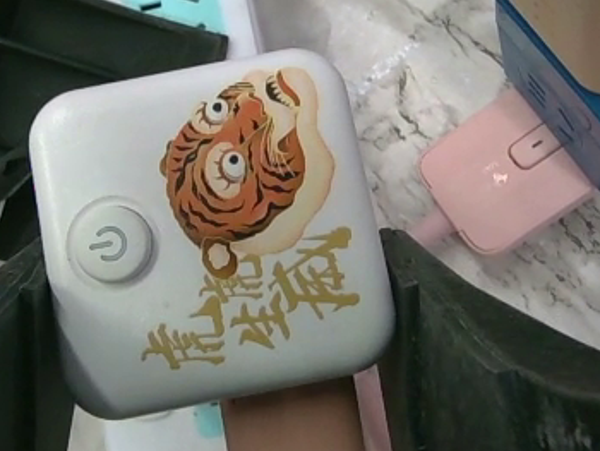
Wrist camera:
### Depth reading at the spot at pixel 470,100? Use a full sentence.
From the look of it, the spot at pixel 470,100 is 26.6 centimetres from the camera.

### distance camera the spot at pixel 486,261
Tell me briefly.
The spot at pixel 486,261 sits 25.7 centimetres from the camera.

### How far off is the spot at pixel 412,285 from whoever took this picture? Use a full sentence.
The z-distance from the camera to the spot at pixel 412,285 is 11.1 centimetres.

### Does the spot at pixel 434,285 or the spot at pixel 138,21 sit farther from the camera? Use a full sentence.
For the spot at pixel 434,285 versus the spot at pixel 138,21, the deeper object is the spot at pixel 138,21.

